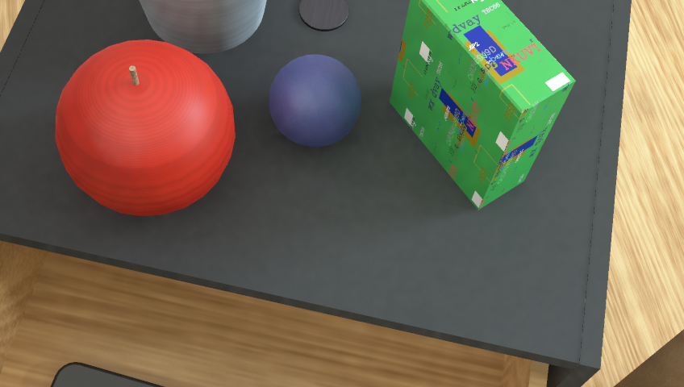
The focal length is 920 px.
<question>Quick one: depth of the spot at pixel 275,85? Give it in centimeters. A rough figure will do. Reply in plain English.</question>
<answer>Around 41 centimetres.</answer>
<question>Quick one: depth of the ball near 314,101? Give it in centimeters. A rough figure will do. Reply in plain English.</question>
<answer>Around 40 centimetres.</answer>
<question>Quick one: depth of the spot at pixel 20,110? Give it in centimeters. A rough figure will do. Reply in plain English.</question>
<answer>Around 44 centimetres.</answer>
<question>Quick one: depth of the box near 477,92? Give it in centimeters. A rough figure will do. Reply in plain English.</question>
<answer>Around 37 centimetres.</answer>
